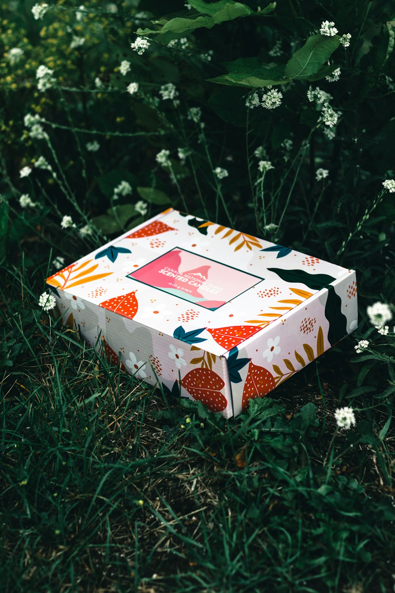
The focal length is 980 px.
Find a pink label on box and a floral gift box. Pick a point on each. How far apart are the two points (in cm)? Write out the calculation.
Pink label on box: pixel (195, 278), depth ≈ 114.6 cm
Floral gift box: pixel (205, 308), depth ≈ 109.1 cm
Offset in the image plane ≈ 3.7 cm
Depth offset = 114.6 − 109.1 = 5.5 cm
Straight-line distance = √(offset in the image plane² + depth offset²) = √(3.7² + 5.5²) = 6.6 cm
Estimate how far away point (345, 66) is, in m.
1.12
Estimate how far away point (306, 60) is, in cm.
106.4
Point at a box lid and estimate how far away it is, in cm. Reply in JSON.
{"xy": [196, 279], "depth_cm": 114.4}
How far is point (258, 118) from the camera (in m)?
1.25
